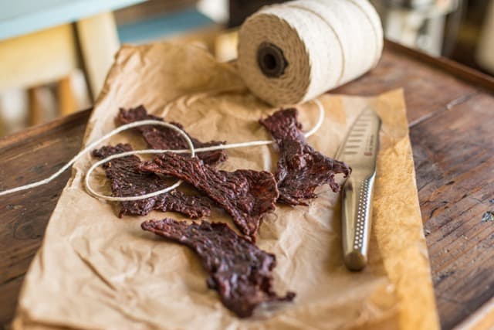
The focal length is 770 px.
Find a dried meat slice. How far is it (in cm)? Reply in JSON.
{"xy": [226, 262], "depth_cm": 63.0}
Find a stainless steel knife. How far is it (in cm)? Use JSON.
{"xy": [358, 186], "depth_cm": 70.0}
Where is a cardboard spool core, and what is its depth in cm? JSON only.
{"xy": [271, 60], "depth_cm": 83.8}
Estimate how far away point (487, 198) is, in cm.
70.0
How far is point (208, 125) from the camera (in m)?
0.801
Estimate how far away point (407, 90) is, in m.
0.871
